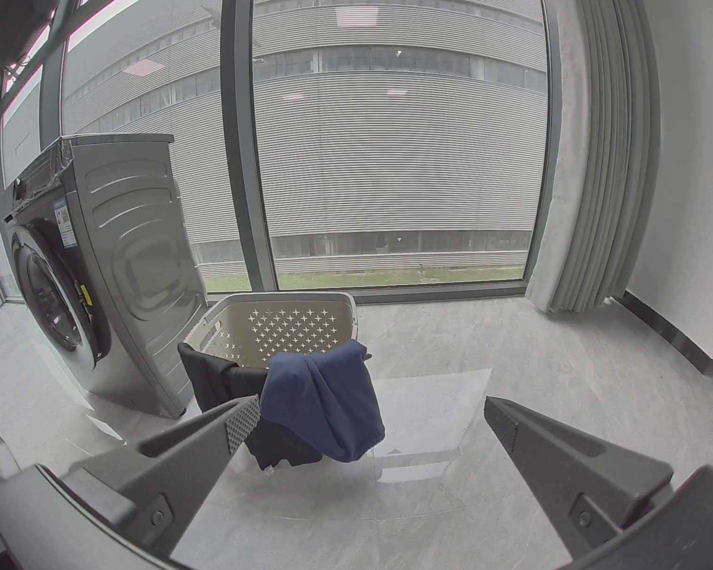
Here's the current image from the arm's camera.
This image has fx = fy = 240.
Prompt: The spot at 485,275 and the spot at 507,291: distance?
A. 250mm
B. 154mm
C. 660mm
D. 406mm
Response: B

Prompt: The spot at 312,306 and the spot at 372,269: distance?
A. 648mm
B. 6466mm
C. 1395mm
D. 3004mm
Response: A

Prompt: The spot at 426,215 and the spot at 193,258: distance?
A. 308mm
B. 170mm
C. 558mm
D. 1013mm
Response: D

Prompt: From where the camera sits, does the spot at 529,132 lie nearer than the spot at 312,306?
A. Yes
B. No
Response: B

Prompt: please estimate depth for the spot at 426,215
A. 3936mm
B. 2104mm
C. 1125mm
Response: C

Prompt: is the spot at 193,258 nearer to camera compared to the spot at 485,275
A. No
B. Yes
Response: B

